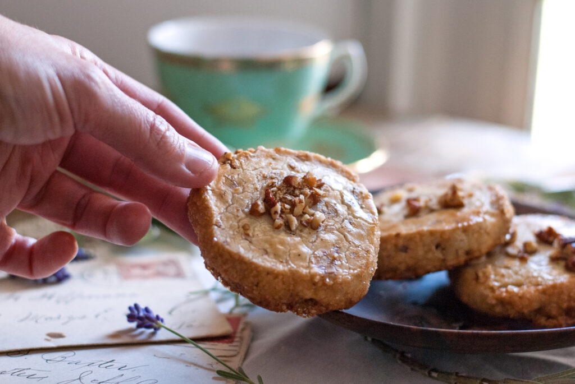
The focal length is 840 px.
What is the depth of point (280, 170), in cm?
30.4
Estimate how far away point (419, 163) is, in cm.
47.9
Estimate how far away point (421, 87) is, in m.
0.611
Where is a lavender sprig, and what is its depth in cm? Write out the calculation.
Position in the image: (144, 317)
Edge pixels: (127, 308), (163, 324)
Size in the image = sqrt((163 - 127)^2 + (324 - 308)^2) = 39 px
True size ≈ 1.4 cm
Distance = focal length * true size / size in the image = 840 * 1.4 / 39 = 30.2 cm
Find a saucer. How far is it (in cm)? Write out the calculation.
Position in the image: (345, 143)
Edge pixels: (305, 133), (388, 155)
Size in the image = sqrt((388 - 305)^2 + (155 - 133)^2) = 86 px
True size ≈ 4.8 cm
Distance = focal length * true size / size in the image = 840 * 4.8 / 86 = 46.9 cm
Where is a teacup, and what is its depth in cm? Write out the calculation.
Position in the image: (253, 75)
Edge pixels: (156, 63), (361, 87)
Size in the image = sqrt((361 - 156)^2 + (87 - 63)^2) = 206 px
True size ≈ 11.1 cm
Distance = focal length * true size / size in the image = 840 * 11.1 / 206 = 45.3 cm
